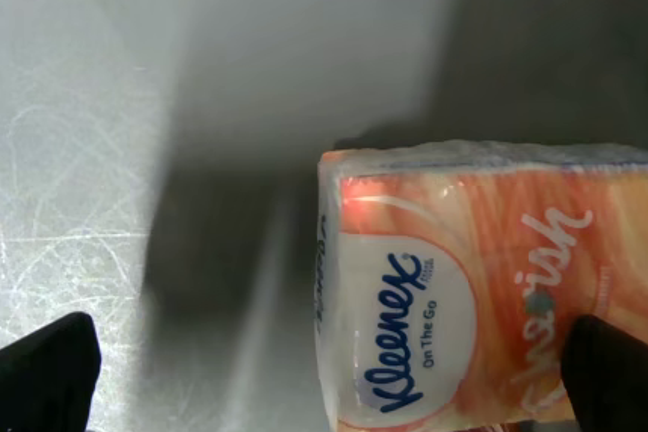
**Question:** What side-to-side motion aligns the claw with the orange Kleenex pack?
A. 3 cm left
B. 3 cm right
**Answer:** B

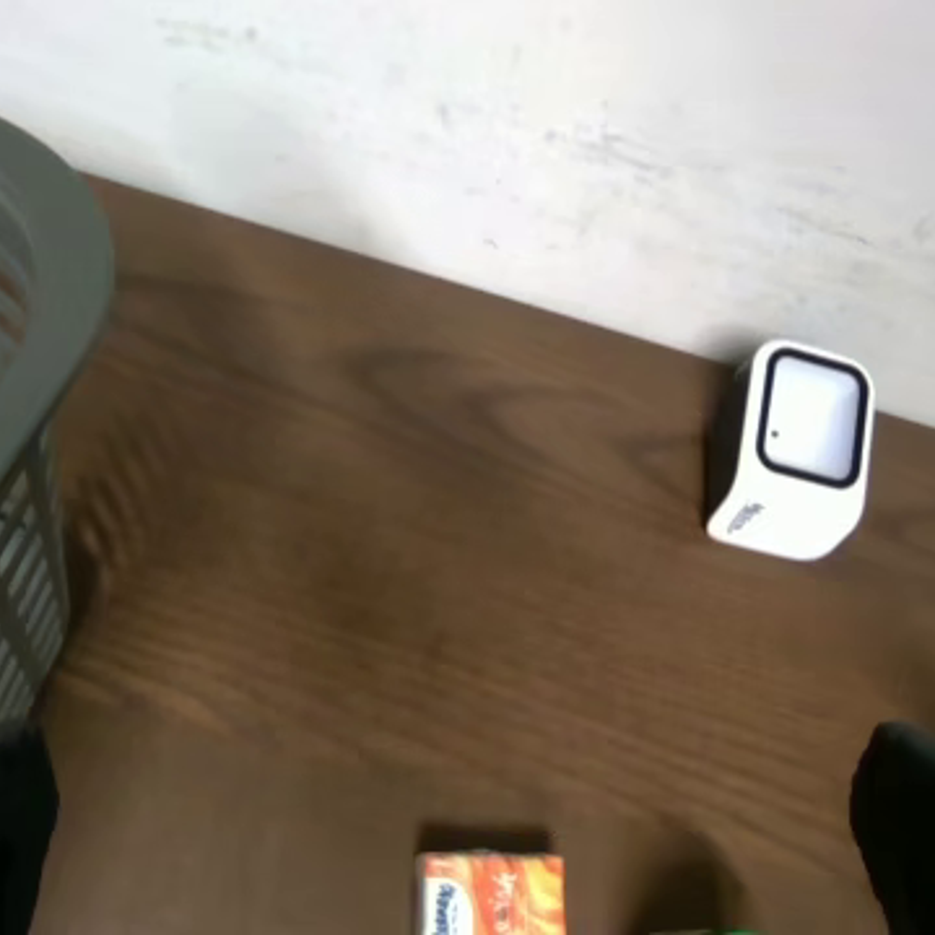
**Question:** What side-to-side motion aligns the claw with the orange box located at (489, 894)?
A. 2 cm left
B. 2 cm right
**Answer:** B

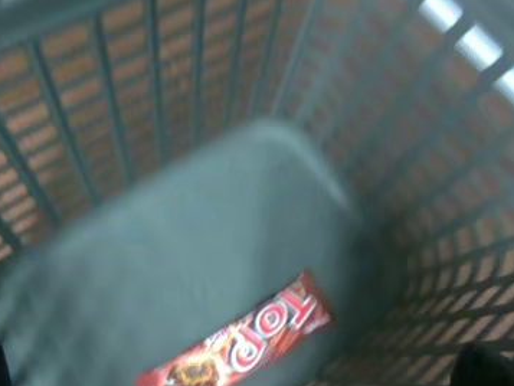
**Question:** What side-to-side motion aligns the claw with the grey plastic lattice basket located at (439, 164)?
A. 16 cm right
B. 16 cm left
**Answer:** A

